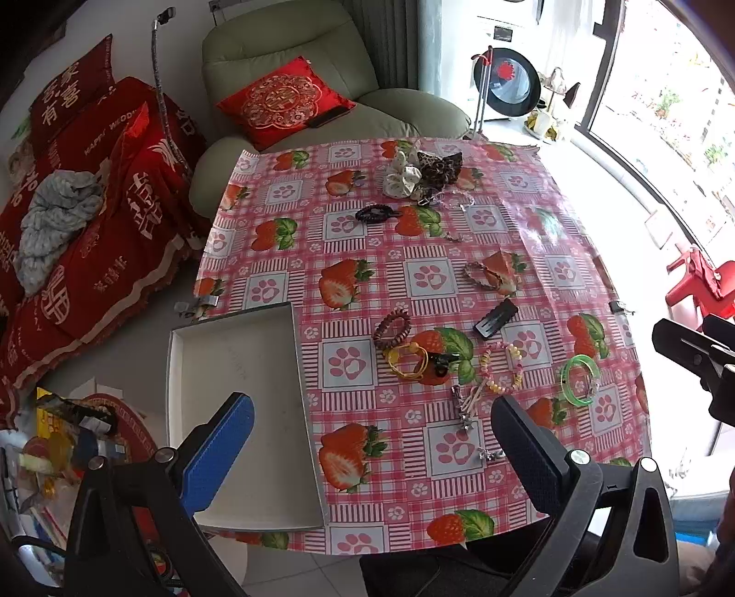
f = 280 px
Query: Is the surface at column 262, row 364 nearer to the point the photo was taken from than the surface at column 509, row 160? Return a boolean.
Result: True
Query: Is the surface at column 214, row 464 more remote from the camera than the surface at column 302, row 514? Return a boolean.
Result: False
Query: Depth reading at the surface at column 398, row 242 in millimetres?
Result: 452
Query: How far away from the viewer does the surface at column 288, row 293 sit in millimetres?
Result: 422
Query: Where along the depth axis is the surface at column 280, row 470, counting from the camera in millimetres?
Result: 303
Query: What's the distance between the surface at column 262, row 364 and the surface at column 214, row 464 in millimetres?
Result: 304
